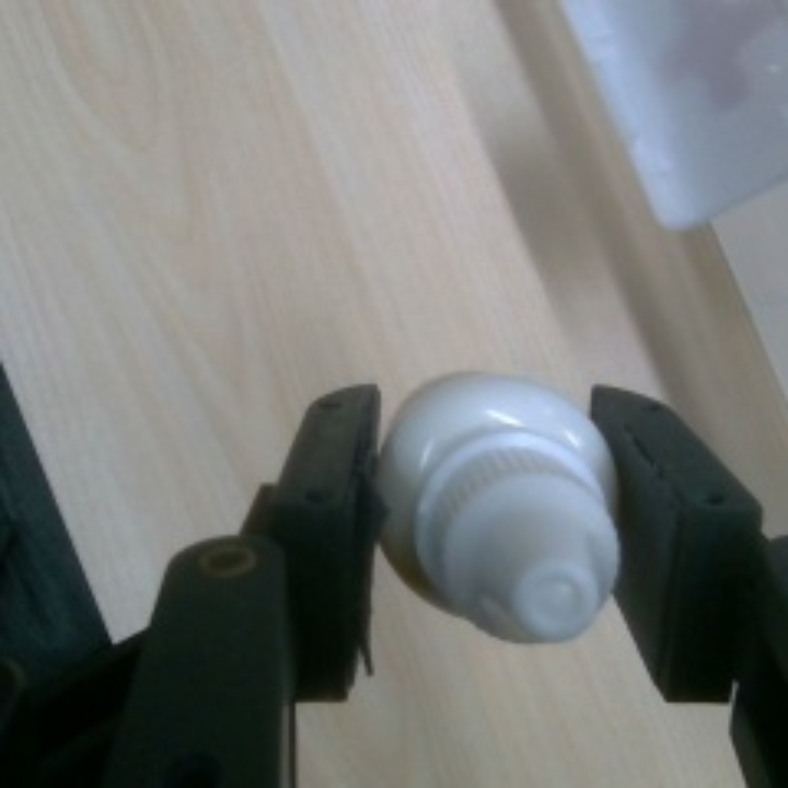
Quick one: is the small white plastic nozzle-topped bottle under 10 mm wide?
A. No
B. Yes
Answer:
A
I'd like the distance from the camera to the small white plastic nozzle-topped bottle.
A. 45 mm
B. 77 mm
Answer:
B
